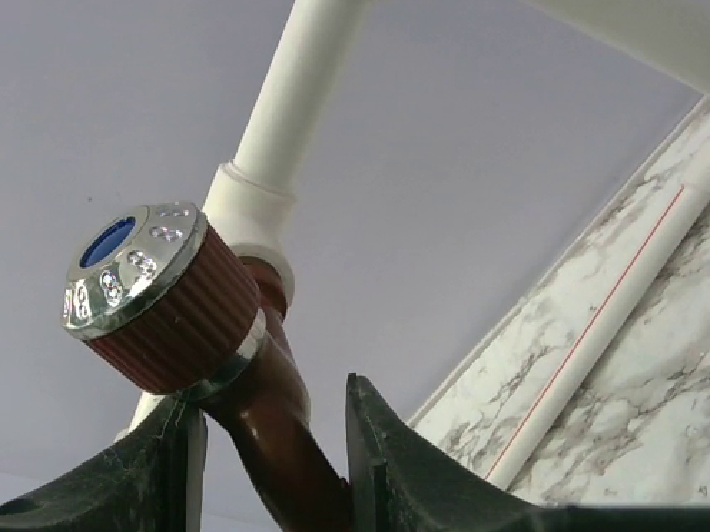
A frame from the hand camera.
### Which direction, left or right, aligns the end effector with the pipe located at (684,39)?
Right

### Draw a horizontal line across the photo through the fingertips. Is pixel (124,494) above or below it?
Below

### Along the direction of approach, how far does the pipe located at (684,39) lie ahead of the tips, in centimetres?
13.8 cm

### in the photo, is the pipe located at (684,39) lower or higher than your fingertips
Higher

